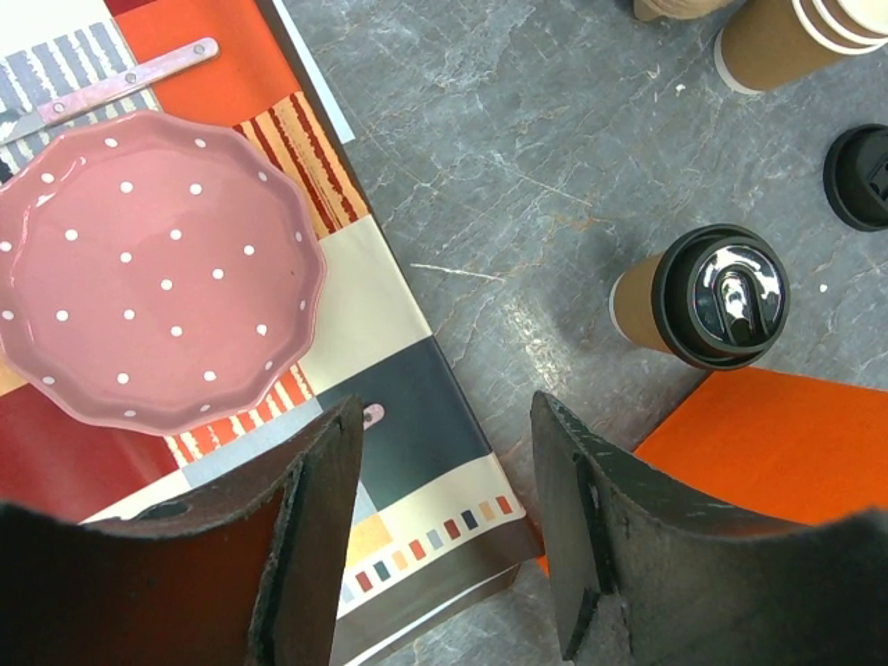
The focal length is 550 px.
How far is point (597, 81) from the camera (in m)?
0.410
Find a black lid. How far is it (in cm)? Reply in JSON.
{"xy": [855, 167], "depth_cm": 42.9}
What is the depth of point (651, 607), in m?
0.060
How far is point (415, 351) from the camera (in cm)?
37.9
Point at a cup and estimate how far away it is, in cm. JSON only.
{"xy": [708, 301], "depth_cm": 31.2}
